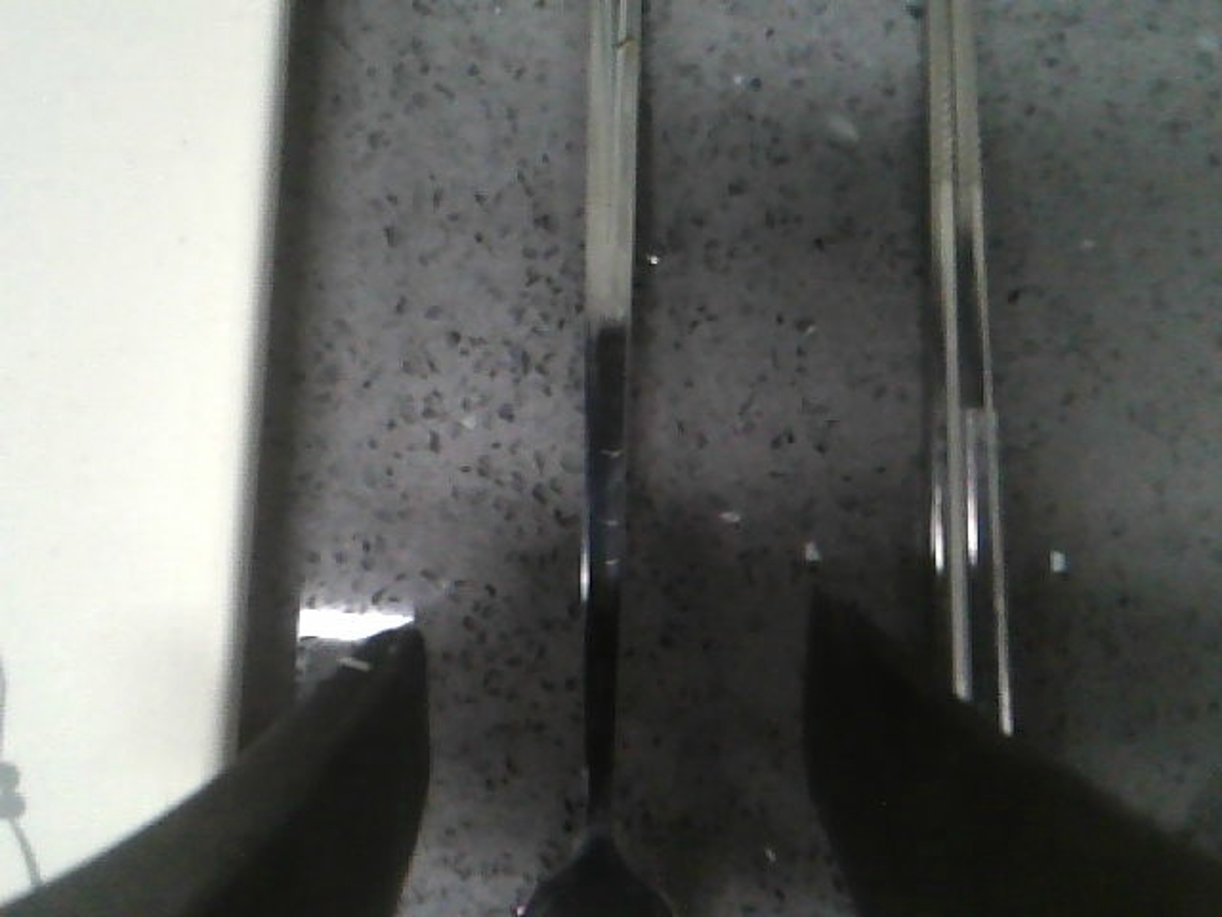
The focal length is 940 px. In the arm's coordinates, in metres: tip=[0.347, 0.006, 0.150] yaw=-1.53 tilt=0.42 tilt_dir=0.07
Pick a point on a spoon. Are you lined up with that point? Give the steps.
Spoon: pixel (596, 887)
Where the gripper would land: (630, 650)
Offset right in the picture ≈ -0.006 m
Offset up in the picture ≈ -0.031 m
Picture right, in the arm's axes = (cos(yaw), sin(yaw)) = (cos(-1.53), sin(-1.53)) = (0.041, -0.999)
Picture up, in the arm's axes = (-sin(yaw), cos(yaw)) = (0.999, 0.041)
Move = offset right × picture right + offset up × picture up = -0.006 × (0.041, -0.999) + (-0.031) × (0.999, 0.041) = (-0.031, 0.005) m
Target = tip + move = (0.347, 0.006) + (-0.031, 0.005) = (0.316, 0.011) m
Distance to move = √((-0.031)² + 0.005²) = 0.031 m
Lined up (within 0.02 m)? 0.031 ≥ 0.02, so no
